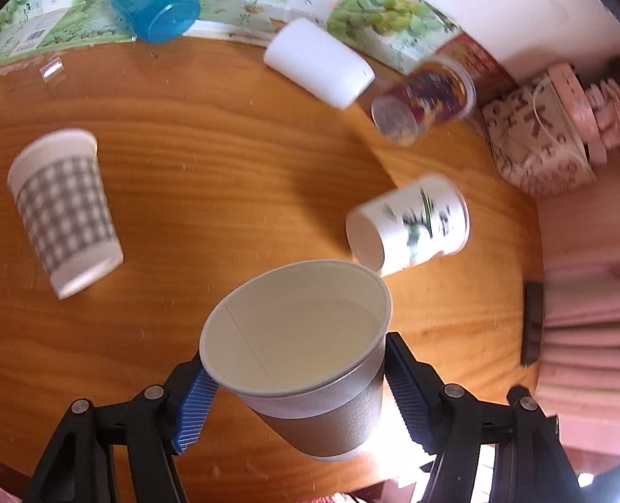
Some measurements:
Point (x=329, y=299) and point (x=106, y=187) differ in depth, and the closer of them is point (x=329, y=299).
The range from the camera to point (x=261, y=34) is 0.23 metres.
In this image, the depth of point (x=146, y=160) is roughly 0.17 metres.
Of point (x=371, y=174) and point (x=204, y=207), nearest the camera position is point (x=204, y=207).
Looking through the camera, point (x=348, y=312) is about 0.09 metres away.
